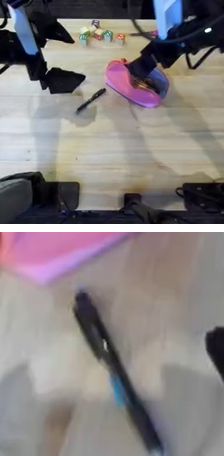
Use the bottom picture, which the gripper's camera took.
**The pen at 120,381 — depth?**
Around 0.403 m

**How much is the distance from the pen at 120,381 to pixel 77,241?**
Around 0.107 m

**pixel 86,341 further than 0.3 m from cam**
Yes

